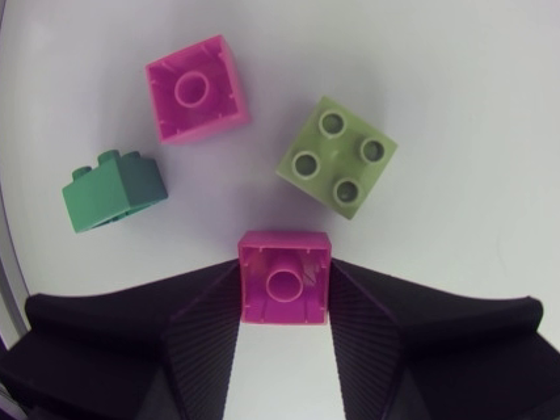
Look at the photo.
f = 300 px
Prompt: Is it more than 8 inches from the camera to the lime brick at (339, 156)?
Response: No.

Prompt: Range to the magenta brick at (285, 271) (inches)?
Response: About 3.7 inches.

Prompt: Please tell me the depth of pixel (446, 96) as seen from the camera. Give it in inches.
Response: About 4.3 inches.

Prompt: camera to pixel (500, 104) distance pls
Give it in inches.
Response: About 4.2 inches.

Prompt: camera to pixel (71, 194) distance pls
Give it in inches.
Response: About 3.7 inches.

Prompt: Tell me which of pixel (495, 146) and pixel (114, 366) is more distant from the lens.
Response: Pixel (495, 146).

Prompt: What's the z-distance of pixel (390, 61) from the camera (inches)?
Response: About 4.2 inches.

